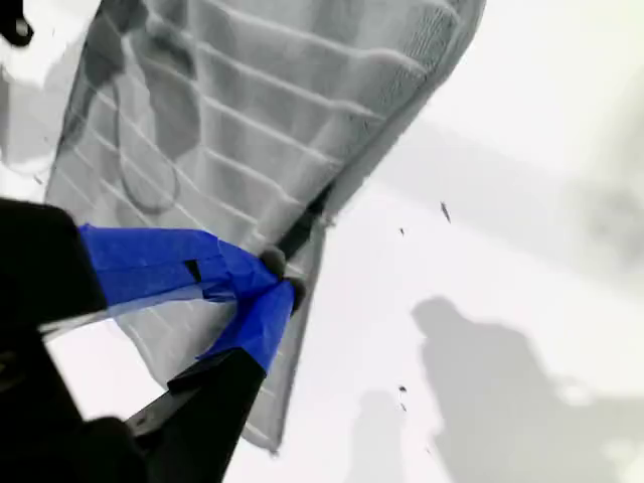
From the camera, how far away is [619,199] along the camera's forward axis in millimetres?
165

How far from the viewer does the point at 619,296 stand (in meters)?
0.167

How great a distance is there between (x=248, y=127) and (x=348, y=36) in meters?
0.074

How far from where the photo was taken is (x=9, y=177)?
48.6cm

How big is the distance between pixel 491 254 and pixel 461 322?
1.31 inches

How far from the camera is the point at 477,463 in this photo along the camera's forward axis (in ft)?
0.652

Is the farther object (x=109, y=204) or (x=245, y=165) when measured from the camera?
(x=109, y=204)

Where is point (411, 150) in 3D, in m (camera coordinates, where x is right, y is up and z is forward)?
(0.039, 0.042, 0.209)

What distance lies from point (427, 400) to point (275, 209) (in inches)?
4.81

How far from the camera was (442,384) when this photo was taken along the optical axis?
0.207 meters

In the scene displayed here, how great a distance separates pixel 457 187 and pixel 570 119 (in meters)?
0.049

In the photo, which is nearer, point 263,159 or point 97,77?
point 263,159

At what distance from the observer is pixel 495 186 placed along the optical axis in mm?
189

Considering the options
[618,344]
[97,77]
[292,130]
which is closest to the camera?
[618,344]

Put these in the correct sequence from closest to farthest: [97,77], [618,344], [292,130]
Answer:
1. [618,344]
2. [292,130]
3. [97,77]

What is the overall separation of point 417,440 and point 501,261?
0.308 ft

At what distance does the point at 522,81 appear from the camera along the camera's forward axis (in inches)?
7.06

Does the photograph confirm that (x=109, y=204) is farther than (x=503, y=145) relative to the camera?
Yes

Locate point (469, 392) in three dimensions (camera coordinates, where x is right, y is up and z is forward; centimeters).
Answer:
(6.3, -6.7, 20.0)

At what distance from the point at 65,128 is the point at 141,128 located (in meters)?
0.125

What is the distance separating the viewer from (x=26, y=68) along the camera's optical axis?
1.423ft

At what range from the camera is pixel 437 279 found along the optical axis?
0.207 meters

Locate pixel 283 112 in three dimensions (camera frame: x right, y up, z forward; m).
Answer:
(-0.022, 0.067, 0.237)
